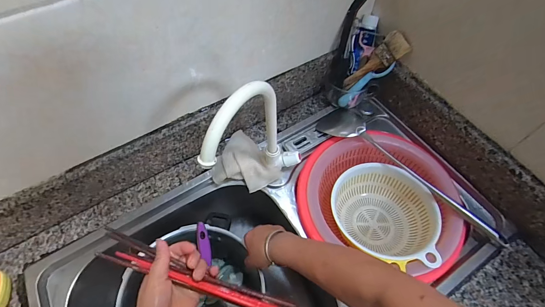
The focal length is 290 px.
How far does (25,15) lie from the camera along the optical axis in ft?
1.060

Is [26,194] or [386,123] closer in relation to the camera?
[26,194]

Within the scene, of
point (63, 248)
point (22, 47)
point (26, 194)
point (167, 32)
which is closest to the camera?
point (22, 47)

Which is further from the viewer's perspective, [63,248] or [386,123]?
[386,123]

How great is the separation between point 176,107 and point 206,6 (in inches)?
7.63

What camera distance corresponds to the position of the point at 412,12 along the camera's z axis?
1.973ft

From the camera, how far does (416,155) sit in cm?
64.3

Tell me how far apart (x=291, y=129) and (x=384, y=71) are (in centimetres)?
24.2

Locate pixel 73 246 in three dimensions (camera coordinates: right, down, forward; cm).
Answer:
(-36.8, 17.2, 54.2)

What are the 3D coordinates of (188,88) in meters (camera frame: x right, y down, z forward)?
(-0.152, -0.118, 0.529)

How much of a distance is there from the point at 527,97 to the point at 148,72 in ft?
2.021

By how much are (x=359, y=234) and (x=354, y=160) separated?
0.558 ft

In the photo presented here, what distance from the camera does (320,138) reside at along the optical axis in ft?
2.154

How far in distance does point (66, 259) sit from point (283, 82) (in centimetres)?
53.9

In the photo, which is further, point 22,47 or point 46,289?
point 46,289

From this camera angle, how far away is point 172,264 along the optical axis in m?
0.404

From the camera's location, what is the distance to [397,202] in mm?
663

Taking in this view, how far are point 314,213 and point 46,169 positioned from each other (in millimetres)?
477

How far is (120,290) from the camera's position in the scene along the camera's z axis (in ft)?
1.698

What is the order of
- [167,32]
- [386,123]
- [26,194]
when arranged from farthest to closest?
[386,123] → [26,194] → [167,32]

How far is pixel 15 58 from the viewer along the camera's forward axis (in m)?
0.349

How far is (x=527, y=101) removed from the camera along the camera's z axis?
19.18 inches

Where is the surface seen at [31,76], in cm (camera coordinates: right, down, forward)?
(-30.7, -9.8, 37.3)
